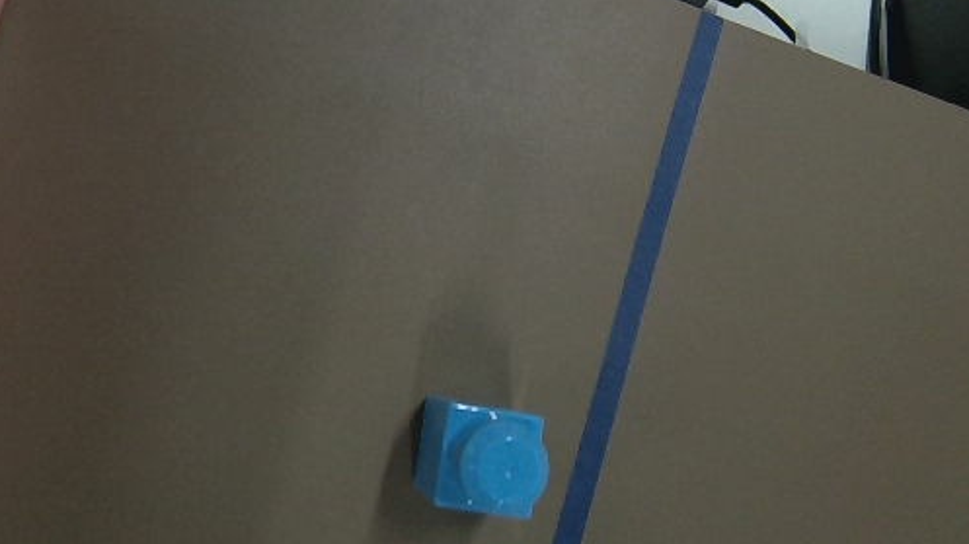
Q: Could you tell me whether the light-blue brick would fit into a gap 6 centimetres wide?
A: Yes.
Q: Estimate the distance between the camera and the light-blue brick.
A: ~26.4 centimetres.
